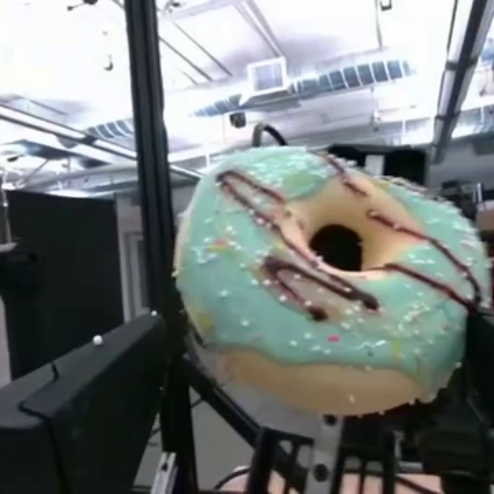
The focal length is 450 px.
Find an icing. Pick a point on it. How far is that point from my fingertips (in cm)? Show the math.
Where the fingertips would meet: at (318, 325), depth ≈ 10.9 cm
Icing: at (310, 316), depth ≈ 9.6 cm
Ahead = object depth - fingertip depth = 9.6 - 10.9 = -1.3 cm
Right of the fingertips ≈ -0.3 cm
Down from the fingertips ≈ -0.4 cm
Total distance = sqrt(ahead^2 + right^2 + down^2) = sqrt((-1.3)^2 + (-0.3)^2 + (-0.4)^2) = 1.4 cm
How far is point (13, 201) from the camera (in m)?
2.521
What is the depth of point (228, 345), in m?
0.098
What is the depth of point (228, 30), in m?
3.332
